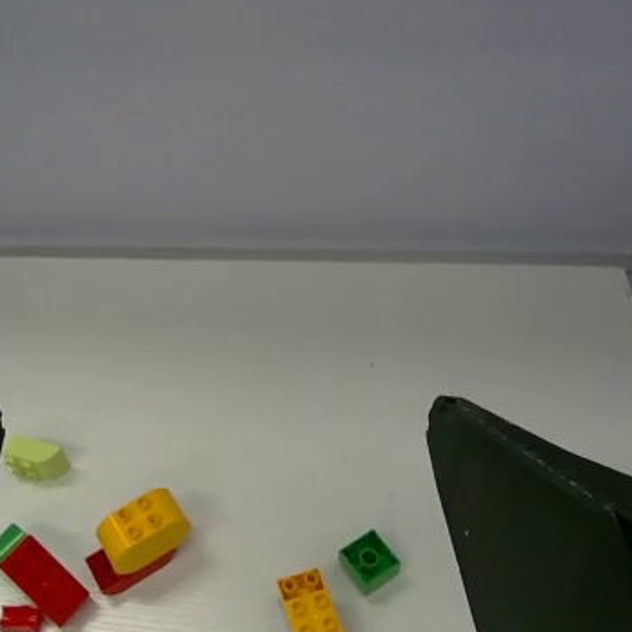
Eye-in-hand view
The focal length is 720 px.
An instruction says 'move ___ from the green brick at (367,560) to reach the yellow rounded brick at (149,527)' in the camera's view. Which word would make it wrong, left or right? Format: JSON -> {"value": "right"}
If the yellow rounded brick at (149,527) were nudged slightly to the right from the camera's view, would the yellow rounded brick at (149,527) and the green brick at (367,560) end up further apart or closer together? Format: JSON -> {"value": "closer together"}
